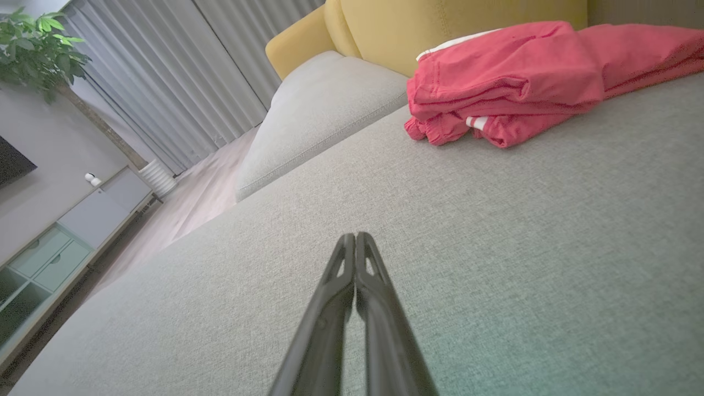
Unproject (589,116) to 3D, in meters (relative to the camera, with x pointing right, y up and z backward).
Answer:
(0.190, 0.083, -0.210)

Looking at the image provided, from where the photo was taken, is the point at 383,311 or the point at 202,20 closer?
the point at 383,311

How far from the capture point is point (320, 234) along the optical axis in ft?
0.845

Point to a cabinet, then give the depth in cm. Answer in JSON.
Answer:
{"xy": [49, 248], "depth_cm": 175.6}

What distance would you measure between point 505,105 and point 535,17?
0.450 m

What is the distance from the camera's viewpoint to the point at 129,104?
3.334 metres

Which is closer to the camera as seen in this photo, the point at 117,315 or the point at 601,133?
the point at 601,133

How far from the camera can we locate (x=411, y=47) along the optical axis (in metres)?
0.646

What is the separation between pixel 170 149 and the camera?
146.90 inches

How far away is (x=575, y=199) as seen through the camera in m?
0.168

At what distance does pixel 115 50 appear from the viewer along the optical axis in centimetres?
300.6

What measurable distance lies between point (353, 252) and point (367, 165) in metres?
0.236

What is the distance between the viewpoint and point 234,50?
10.631 feet

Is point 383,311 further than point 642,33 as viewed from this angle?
No

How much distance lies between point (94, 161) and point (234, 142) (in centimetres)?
149.3

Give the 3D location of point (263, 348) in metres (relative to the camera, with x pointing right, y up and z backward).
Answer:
(-0.066, -0.095, -0.199)

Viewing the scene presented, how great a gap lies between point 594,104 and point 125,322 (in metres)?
0.533

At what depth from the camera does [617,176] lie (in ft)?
0.541

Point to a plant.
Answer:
(33, 49)
